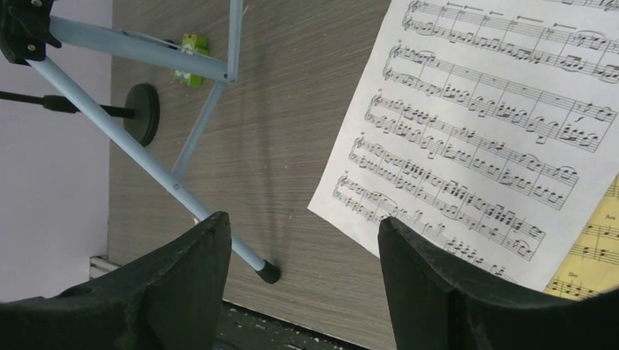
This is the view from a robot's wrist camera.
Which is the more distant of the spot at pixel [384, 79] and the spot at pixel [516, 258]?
The spot at pixel [384, 79]
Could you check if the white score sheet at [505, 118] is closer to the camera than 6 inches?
No
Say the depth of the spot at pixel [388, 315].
13.2 inches
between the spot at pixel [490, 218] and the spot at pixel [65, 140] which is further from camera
The spot at pixel [65, 140]
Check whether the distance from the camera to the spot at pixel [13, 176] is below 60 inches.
Yes
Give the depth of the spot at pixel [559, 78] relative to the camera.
9.9 inches
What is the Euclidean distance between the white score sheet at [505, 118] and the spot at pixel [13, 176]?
32.6 inches
